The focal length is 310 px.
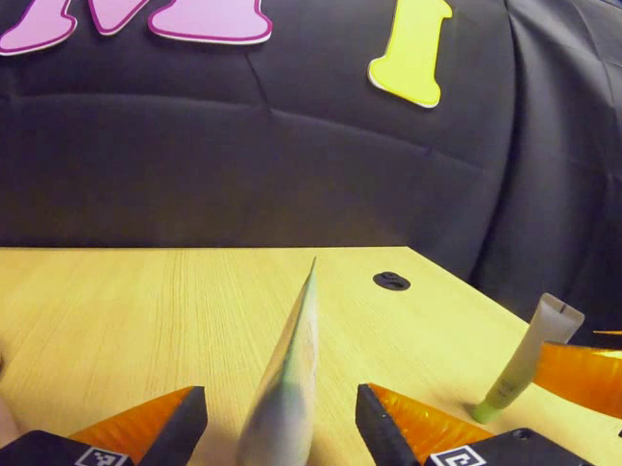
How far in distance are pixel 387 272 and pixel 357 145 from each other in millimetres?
212

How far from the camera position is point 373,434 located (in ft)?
0.320

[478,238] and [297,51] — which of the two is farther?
[478,238]

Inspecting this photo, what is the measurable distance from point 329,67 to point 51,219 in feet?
1.445

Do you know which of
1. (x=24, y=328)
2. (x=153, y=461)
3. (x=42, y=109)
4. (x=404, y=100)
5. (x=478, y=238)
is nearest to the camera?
(x=153, y=461)

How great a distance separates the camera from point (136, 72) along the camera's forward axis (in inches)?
10.63

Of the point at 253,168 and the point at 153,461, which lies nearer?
the point at 153,461

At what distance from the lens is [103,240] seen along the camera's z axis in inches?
14.09

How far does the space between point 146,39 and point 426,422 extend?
1.453 ft

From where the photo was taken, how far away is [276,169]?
0.397 metres

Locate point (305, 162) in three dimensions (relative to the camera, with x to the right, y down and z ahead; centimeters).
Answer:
(-0.7, -10.7, 40.3)

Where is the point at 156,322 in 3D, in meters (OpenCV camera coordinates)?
(-0.146, 0.095, 0.252)

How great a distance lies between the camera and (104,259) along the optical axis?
0.348 m

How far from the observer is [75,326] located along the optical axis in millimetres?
213

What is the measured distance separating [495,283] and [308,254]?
452 mm

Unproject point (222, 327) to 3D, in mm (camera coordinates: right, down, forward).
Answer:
(-83, 101, 269)

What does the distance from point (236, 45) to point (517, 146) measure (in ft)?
1.919

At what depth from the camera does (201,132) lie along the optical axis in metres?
0.343

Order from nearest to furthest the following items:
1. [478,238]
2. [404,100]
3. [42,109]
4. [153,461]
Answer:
[153,461] < [42,109] < [404,100] < [478,238]

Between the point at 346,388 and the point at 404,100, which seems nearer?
the point at 346,388

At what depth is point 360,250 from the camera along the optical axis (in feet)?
1.680

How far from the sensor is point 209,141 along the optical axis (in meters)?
0.353

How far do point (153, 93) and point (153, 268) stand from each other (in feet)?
0.815
